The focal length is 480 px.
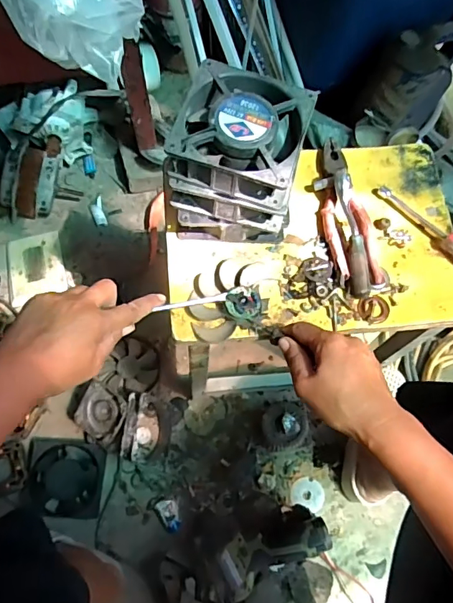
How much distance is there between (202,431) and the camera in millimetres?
885

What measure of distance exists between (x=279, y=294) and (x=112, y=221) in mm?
620

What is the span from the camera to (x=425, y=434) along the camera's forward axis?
39.6 centimetres

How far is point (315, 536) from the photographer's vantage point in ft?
2.51

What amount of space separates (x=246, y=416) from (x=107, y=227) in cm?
49.3

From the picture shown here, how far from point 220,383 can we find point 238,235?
36.5cm

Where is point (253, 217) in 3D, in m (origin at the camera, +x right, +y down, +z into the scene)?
(0.028, -0.088, 0.502)

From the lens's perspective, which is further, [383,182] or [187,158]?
[383,182]

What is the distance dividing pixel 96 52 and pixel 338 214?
304mm

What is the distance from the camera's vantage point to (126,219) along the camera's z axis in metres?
1.04

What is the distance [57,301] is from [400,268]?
36.4cm

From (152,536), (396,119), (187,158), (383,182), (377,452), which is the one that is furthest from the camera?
(396,119)

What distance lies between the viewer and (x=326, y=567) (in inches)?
31.70

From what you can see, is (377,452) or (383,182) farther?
(383,182)

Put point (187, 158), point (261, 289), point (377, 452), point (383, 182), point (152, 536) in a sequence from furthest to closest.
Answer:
point (152, 536), point (383, 182), point (261, 289), point (187, 158), point (377, 452)

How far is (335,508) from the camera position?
2.761ft

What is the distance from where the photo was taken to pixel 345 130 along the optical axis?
40.30 inches

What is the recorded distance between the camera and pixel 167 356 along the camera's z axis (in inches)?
36.12

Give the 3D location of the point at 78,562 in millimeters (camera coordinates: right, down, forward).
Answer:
(-216, 381, 701)

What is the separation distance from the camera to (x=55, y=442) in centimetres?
82.9

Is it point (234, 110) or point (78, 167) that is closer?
point (234, 110)

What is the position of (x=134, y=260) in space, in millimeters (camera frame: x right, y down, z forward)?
(-191, -86, 997)

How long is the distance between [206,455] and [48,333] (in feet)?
1.79
